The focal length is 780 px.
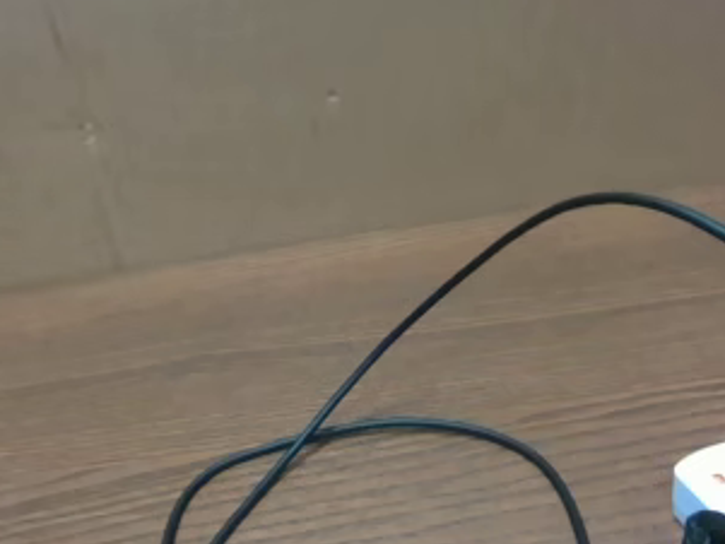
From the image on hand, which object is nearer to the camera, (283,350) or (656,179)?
(283,350)

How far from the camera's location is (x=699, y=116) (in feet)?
2.017

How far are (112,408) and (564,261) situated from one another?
0.314 meters

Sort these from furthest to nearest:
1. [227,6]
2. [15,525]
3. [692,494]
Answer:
1. [227,6]
2. [15,525]
3. [692,494]

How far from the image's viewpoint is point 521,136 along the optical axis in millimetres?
612

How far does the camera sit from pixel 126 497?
389 millimetres

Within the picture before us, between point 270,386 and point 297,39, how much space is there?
26.3 centimetres

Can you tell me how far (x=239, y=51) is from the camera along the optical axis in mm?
571

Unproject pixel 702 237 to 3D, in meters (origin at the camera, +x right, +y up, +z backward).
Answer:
(0.230, 0.024, -0.550)

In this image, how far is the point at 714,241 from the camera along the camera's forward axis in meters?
0.541

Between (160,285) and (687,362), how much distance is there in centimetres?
37.6

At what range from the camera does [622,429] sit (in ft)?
1.277

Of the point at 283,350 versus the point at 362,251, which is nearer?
the point at 283,350

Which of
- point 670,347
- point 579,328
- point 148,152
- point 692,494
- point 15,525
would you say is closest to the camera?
point 692,494

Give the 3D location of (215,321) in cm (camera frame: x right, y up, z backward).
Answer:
(-10.3, -3.4, -54.0)

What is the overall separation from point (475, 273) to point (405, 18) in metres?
0.192

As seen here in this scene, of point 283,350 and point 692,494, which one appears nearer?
point 692,494

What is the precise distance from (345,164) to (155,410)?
0.254m

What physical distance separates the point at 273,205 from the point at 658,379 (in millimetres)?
323

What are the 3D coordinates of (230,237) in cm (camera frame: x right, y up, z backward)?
(-10.9, 2.9, -63.3)

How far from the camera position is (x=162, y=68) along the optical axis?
0.573 meters

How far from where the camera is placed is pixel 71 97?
1.893 feet

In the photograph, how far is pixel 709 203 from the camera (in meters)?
0.596
